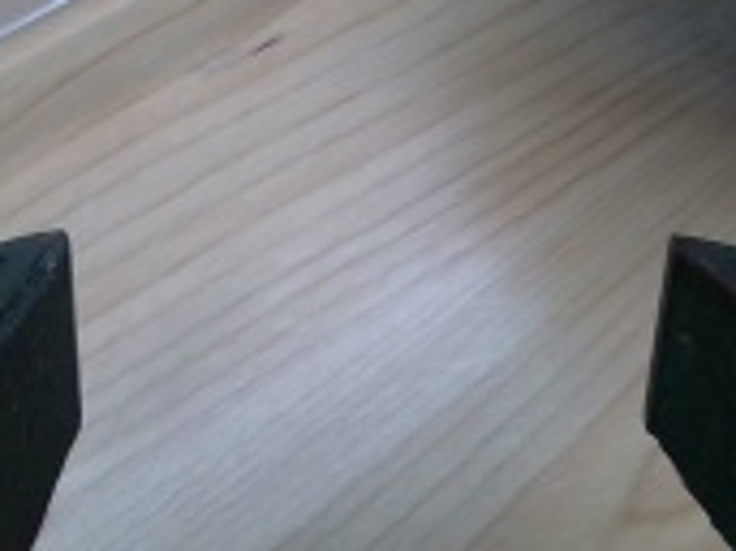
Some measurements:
Q: does pixel (45, 380) exceed 20 cm in distance from the camera
(Y/N)
A: N
Q: Give the depth of pixel (40, 393) relative to the camera. Measure in cm. A rough figure will do.
A: about 9 cm
Q: camera to pixel (682, 307) distance pls
Measure in cm. A rough figure will do.
A: about 12 cm
Q: what is distance of pixel (682, 441) to the camera
Measure in cm. A rough figure will do.
A: about 12 cm
